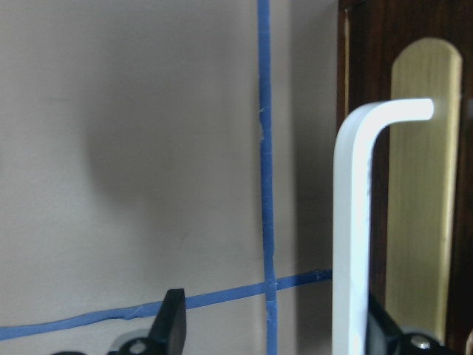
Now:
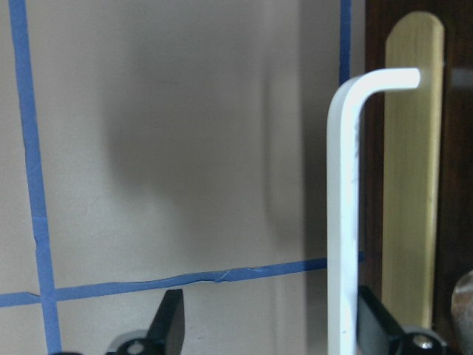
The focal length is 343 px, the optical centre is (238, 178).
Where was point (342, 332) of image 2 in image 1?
moved
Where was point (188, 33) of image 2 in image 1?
[80, 43]
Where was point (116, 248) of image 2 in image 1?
[3, 288]
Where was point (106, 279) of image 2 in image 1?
out of view
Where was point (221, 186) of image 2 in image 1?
[128, 213]
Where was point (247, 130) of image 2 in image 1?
[157, 151]
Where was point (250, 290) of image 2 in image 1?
hidden
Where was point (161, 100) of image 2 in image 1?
[50, 119]
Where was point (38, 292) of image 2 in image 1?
out of view
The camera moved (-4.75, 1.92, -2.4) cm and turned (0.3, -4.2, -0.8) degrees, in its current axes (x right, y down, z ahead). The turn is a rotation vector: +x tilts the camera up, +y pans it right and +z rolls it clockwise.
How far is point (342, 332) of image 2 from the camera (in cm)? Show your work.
Match in image 1: it moved, so can't triangulate
Depth by eye ≈ 14.2 cm
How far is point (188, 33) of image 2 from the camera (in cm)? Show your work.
Match in image 1: (80, 43)
Lens distortion: small
Without the rotation = (80, 43) rotated by (-0.3, 4.2, 0.8) degrees = (112, 47)
Disparity in x = 112 − 188 = -76 px
Pixels from centre = 112 − 238 = -126 px
Depth = (focal length × move right − pixels from centre × move ahead) ÷ disparity = (343 × (-4.75) − (-126) × (-2.4)) ÷ (-76) = (-1629.25 − 302.4) ÷ (-76) = -1931.65 ÷ (-76) = 25.4 cm
